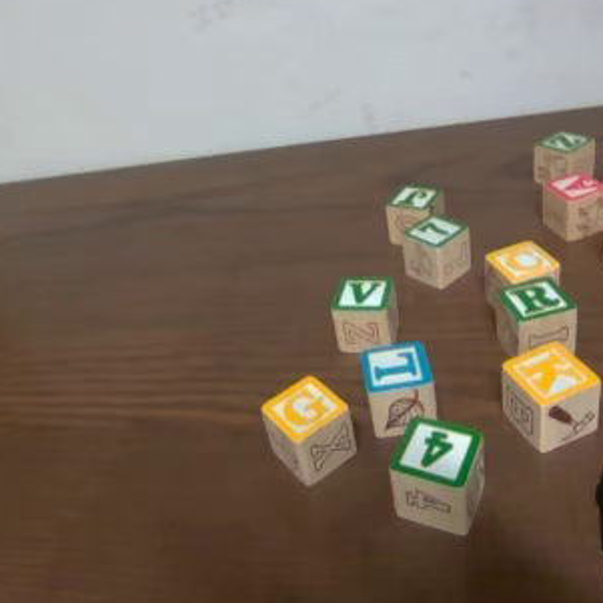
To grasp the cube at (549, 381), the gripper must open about 1.7 inches.
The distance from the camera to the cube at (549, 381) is 10.9 inches.
